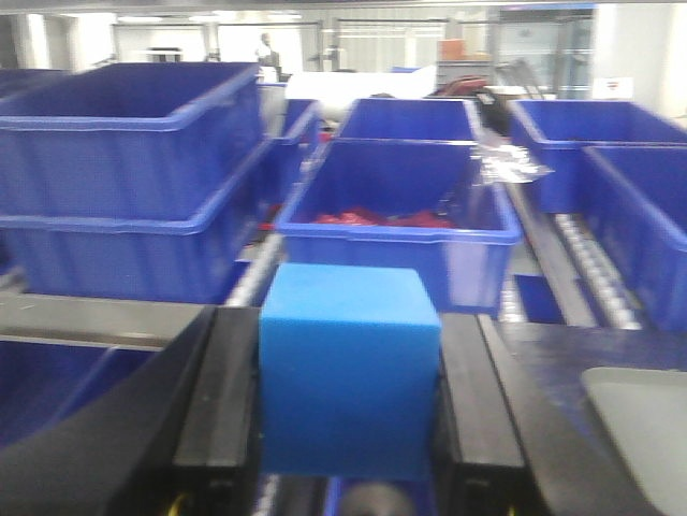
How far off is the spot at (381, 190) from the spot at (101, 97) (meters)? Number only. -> 0.595
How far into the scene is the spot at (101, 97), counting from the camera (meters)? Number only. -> 1.032
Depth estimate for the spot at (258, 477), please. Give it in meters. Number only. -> 0.093
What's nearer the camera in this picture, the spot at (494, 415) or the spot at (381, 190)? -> spot at (494, 415)
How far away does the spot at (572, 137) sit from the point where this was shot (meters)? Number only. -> 1.447
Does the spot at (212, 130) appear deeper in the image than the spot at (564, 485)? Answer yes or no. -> yes
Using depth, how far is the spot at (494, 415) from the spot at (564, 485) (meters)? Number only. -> 0.017
